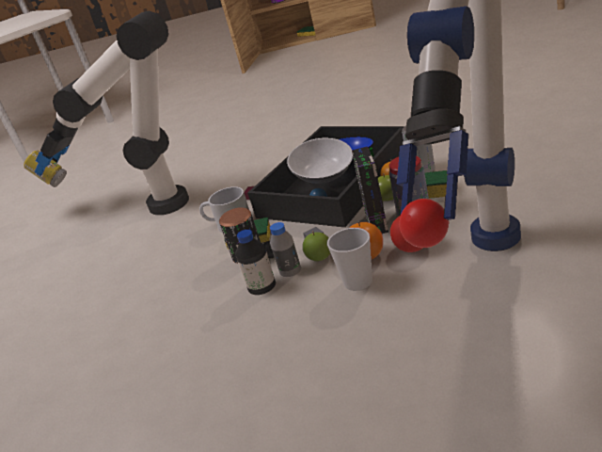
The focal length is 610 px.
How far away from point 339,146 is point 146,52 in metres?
0.518

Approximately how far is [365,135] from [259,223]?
43.9cm

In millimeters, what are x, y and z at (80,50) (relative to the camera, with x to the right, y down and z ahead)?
(-867, -690, 2415)

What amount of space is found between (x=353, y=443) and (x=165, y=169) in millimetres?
1008

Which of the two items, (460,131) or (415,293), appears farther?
(415,293)

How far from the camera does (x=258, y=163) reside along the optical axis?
1.844 m

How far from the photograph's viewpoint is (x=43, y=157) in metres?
1.691

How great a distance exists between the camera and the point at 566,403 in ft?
2.849

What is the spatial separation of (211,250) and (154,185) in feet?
1.064

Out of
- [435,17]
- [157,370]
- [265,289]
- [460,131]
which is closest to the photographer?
[460,131]

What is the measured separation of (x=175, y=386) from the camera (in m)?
1.093

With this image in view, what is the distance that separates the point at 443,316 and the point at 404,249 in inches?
7.92

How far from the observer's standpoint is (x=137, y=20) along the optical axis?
1.428 metres

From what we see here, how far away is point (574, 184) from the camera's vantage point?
1340 millimetres

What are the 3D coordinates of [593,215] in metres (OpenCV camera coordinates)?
(0.584, -0.022, 1.228)

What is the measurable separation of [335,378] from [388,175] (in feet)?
1.948

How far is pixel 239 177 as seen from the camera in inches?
70.44

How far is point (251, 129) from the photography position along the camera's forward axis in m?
2.102

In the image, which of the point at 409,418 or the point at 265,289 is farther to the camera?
the point at 265,289

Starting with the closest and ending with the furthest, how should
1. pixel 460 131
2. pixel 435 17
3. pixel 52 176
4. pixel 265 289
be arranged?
pixel 460 131 < pixel 435 17 < pixel 265 289 < pixel 52 176

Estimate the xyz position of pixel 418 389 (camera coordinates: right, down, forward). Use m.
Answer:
(0.182, 0.254, 0.955)

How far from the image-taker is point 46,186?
2.103 meters

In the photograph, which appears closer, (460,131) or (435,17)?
(460,131)
